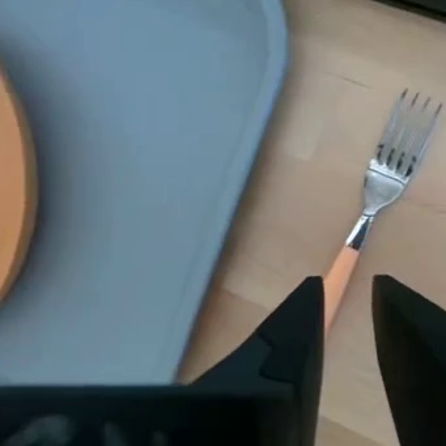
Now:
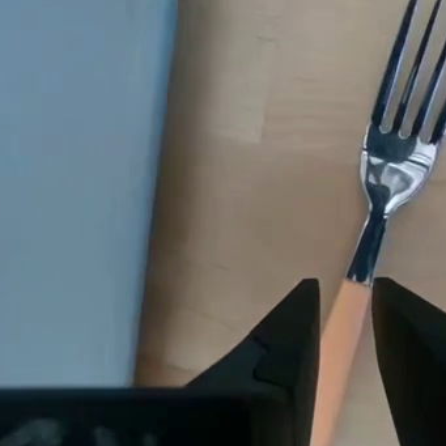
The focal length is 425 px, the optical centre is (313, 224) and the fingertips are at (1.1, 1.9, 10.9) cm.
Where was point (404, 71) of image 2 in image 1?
[394, 132]
